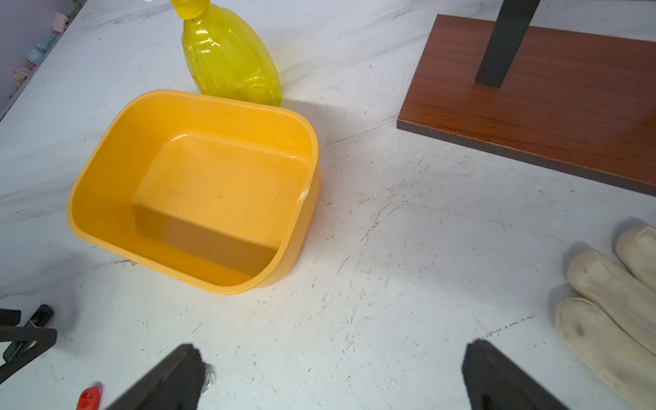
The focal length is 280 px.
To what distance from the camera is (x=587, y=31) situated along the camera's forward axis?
1.010 feet

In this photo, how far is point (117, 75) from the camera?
0.458 m

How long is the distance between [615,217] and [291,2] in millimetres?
474

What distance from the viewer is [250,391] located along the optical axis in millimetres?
252

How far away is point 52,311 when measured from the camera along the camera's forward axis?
322 millimetres

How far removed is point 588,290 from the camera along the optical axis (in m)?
0.217

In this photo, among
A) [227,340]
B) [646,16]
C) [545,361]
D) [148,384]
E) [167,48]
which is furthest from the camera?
[167,48]

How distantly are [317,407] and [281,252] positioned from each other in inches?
5.04

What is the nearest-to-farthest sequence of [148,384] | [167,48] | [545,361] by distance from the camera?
[148,384], [545,361], [167,48]

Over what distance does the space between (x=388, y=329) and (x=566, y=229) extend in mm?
177

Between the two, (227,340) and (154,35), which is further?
(154,35)

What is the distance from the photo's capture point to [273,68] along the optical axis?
33.9 centimetres

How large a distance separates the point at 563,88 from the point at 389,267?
0.789 ft

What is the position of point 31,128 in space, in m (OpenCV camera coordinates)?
(-0.480, -0.115, 0.455)

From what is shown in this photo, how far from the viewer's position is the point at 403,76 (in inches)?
13.33

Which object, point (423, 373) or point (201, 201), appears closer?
point (423, 373)

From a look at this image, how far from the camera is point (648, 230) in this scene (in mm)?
220

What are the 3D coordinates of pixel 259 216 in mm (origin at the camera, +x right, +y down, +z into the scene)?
(-75, 11, 308)

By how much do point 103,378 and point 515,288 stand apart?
15.63 inches

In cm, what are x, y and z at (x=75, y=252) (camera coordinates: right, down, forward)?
(-30.9, 5.5, 34.7)

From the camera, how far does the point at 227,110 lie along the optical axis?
0.981 ft

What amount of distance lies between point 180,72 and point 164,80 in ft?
0.093
